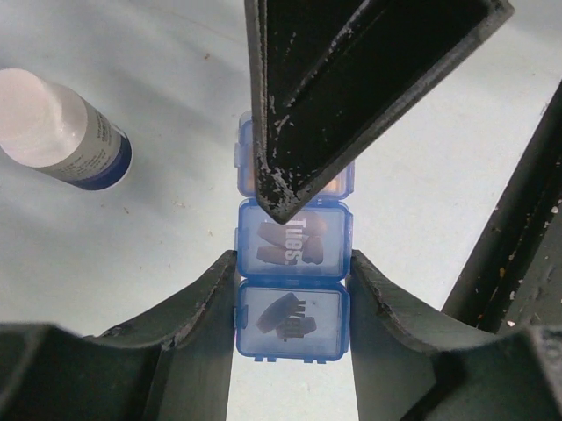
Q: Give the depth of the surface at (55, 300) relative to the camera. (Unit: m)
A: 0.261
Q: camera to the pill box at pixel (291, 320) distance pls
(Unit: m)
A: 0.125
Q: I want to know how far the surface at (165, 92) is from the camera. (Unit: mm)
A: 284
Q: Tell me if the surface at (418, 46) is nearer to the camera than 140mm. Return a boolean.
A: True
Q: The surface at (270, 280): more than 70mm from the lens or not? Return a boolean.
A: True
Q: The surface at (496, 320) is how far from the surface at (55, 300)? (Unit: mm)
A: 294
